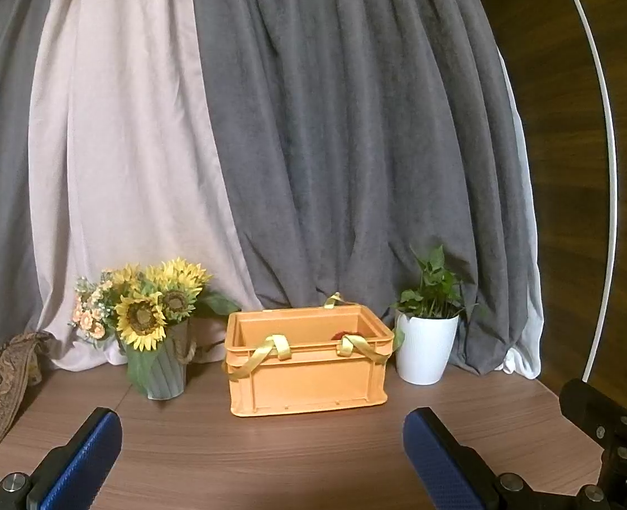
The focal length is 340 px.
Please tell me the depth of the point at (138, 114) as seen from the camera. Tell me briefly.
From the viewpoint of this photo, the point at (138, 114) is 61.9 centimeters away.
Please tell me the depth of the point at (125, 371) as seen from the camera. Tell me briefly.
From the viewpoint of this photo, the point at (125, 371) is 68.7 centimeters away.
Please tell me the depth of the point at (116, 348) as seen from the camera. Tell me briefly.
From the viewpoint of this photo, the point at (116, 348) is 70.5 centimeters away.
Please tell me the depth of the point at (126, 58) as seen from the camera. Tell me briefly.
From the viewpoint of this photo, the point at (126, 58) is 58.8 centimeters away.
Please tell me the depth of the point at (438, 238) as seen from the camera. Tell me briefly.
From the viewpoint of this photo, the point at (438, 238) is 71.6 centimeters away.
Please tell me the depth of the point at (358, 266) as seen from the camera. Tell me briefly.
From the viewpoint of this photo, the point at (358, 266) is 72.9 centimeters away.
